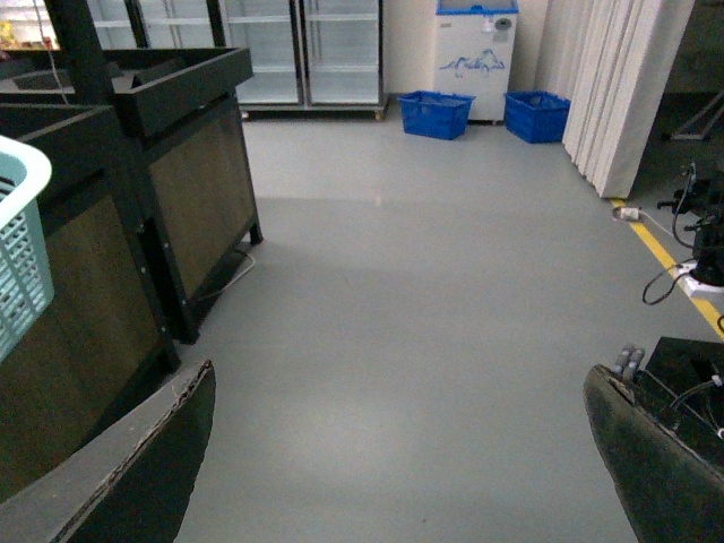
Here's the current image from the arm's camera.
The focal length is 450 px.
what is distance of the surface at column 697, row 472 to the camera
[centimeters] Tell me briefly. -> The surface at column 697, row 472 sits 7.0 centimeters from the camera.
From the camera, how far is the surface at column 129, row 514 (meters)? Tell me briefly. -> In this image, the depth of the surface at column 129, row 514 is roughly 0.069 meters.
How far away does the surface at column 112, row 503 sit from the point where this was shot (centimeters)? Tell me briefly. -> The surface at column 112, row 503 is at a depth of 6.5 centimeters.
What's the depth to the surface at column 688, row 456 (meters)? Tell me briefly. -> In this image, the depth of the surface at column 688, row 456 is roughly 0.071 meters.
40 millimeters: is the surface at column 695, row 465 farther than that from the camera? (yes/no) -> yes
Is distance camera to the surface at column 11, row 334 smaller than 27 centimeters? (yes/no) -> no
